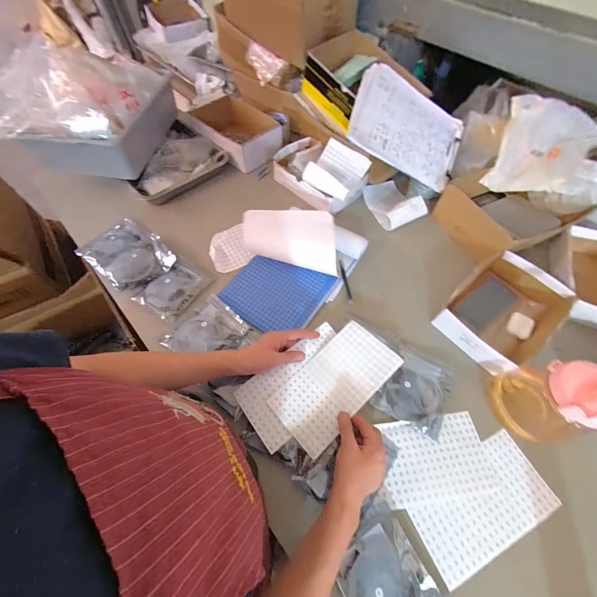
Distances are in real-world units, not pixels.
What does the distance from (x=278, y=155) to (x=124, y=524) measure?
0.84 meters

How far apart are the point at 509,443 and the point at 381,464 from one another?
0.877 feet

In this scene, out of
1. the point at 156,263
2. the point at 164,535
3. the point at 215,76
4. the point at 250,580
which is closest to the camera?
the point at 164,535

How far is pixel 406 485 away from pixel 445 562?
10.2cm

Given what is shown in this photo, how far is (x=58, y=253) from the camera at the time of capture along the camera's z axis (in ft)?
3.28

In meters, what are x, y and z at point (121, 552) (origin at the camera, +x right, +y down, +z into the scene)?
(-0.109, 0.156, 0.165)

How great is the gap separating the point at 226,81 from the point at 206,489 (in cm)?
132.6

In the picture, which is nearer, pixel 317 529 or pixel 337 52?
pixel 317 529

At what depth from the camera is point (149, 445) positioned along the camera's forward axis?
0.755 feet

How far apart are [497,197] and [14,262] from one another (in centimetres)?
135.3

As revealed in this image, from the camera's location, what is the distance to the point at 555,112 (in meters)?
0.66

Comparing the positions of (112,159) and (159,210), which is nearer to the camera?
(112,159)

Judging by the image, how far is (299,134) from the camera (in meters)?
0.89

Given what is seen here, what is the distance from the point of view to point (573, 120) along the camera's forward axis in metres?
0.66

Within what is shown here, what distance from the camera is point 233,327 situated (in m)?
0.56

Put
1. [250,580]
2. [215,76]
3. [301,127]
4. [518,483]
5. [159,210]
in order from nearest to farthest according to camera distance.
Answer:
[250,580], [518,483], [159,210], [301,127], [215,76]

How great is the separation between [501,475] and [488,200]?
66.5 centimetres

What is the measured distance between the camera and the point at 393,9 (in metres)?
0.72

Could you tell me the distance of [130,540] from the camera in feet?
0.57

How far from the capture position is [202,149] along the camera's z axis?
81.1 cm

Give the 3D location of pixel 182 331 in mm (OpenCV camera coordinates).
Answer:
(-245, 70, 563)

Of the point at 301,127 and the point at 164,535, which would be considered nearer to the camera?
the point at 164,535

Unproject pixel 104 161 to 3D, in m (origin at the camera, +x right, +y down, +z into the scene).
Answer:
(-0.492, -0.345, 0.678)
